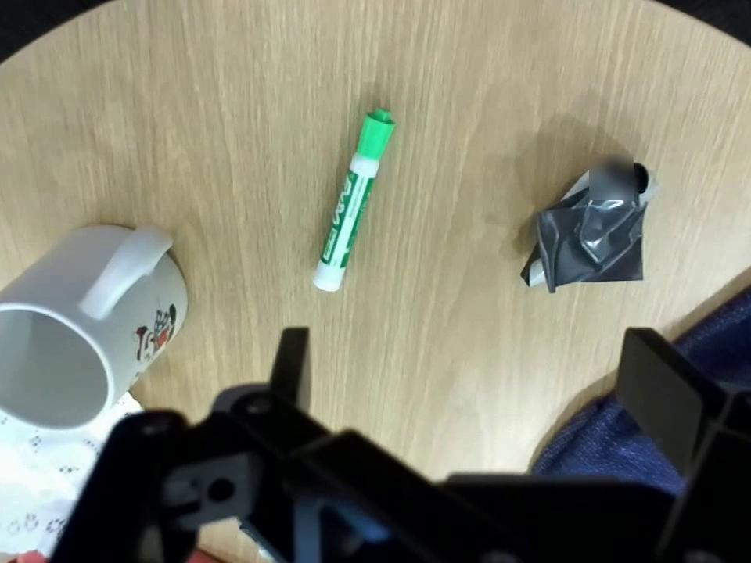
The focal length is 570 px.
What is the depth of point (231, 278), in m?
0.395
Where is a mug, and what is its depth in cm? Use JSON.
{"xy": [66, 274], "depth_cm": 31.5}
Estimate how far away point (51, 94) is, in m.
0.346
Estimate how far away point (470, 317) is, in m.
0.397
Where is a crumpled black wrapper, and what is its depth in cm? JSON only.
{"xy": [593, 242], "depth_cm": 32.7}
